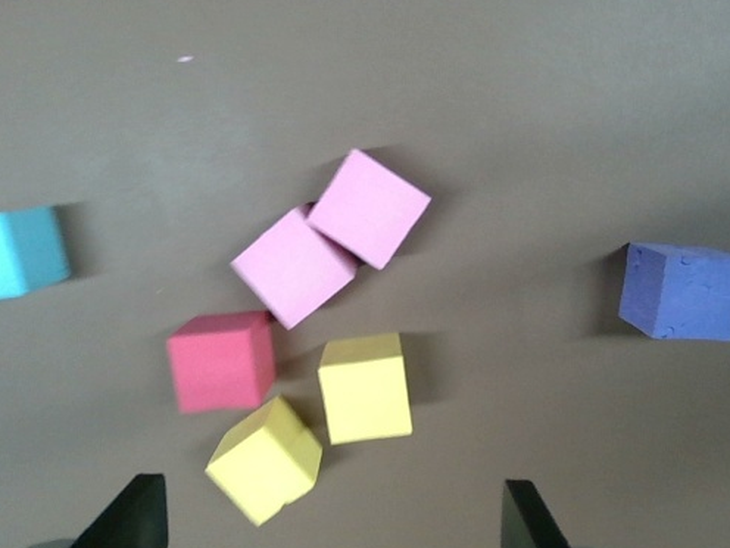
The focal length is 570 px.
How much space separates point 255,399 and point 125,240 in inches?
6.62

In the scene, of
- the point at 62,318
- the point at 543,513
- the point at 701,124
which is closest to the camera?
the point at 543,513

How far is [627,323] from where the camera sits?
45.9cm

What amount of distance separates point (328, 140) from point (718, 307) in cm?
30.6

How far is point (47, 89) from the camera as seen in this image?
438 mm

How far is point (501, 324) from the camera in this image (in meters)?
0.463

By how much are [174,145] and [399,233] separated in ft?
0.631

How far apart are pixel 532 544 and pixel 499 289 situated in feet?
1.145

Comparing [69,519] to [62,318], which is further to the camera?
[69,519]

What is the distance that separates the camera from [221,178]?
448mm

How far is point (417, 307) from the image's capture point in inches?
18.21

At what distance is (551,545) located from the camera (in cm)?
11.5

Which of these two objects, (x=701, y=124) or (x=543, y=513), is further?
(x=701, y=124)

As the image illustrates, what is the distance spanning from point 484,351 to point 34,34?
1.390 feet

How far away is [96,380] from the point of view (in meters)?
0.485

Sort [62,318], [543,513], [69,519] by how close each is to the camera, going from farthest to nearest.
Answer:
[69,519]
[62,318]
[543,513]

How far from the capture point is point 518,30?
419mm

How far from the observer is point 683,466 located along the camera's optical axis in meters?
0.481

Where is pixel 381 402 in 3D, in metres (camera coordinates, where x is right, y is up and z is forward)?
(0.012, -0.094, 0.411)

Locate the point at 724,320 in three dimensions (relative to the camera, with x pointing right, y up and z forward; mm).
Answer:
(254, -33, 397)

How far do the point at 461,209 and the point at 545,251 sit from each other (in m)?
0.075

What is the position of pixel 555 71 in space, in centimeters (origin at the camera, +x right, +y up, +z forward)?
(14.1, 14.9, 42.3)

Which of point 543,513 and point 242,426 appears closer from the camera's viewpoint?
point 543,513
